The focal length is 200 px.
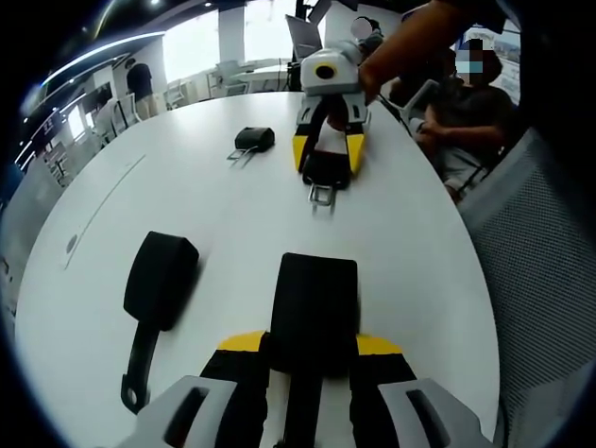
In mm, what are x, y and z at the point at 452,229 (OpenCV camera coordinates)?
(173, 2, 175)

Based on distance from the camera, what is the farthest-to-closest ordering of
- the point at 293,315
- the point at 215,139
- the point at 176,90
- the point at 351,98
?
the point at 176,90 → the point at 215,139 → the point at 351,98 → the point at 293,315

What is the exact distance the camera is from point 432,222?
181 mm

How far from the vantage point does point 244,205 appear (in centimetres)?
19.5

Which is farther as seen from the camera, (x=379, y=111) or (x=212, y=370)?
(x=379, y=111)

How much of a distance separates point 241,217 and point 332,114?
0.213 meters

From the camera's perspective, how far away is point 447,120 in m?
0.627

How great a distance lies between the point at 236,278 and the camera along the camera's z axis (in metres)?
0.142

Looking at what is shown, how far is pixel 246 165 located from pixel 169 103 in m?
4.227

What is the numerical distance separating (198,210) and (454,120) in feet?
3.241

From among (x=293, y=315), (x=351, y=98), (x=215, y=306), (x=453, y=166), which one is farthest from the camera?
(x=453, y=166)

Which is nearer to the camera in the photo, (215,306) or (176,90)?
(215,306)

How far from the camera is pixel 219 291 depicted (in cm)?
13.5

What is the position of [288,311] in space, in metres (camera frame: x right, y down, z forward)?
(-0.005, 0.045, 0.096)

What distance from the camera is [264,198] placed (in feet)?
0.657

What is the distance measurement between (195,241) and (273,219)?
7.6 cm

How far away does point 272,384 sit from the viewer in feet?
0.304

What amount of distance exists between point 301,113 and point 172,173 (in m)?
0.204

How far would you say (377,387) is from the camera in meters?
0.051

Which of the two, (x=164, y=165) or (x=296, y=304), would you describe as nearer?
(x=296, y=304)

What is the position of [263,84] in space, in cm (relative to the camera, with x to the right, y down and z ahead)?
(-42.2, -164.7, 191.7)

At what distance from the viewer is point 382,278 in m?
0.141
